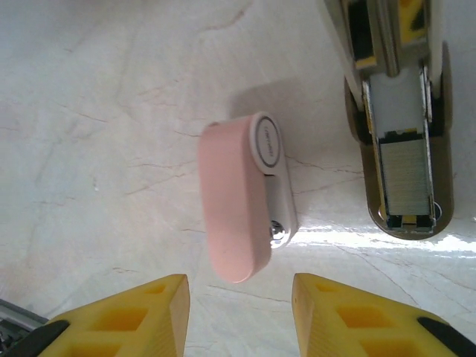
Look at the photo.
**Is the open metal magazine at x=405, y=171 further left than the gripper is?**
No.

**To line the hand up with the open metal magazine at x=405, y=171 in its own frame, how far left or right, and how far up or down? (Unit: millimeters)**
Right 54 mm / up 33 mm.

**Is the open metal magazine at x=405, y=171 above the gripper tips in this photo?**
Yes.

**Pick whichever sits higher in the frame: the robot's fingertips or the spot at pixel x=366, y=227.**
The spot at pixel x=366, y=227.

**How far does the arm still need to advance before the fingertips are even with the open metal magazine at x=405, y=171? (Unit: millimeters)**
18 mm.

